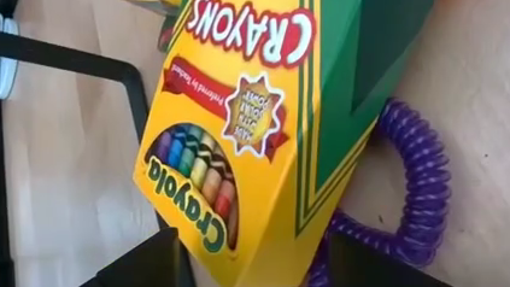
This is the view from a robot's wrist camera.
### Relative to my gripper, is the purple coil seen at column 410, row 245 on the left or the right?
Right.

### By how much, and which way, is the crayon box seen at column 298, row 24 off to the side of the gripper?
1.0 cm to the right.

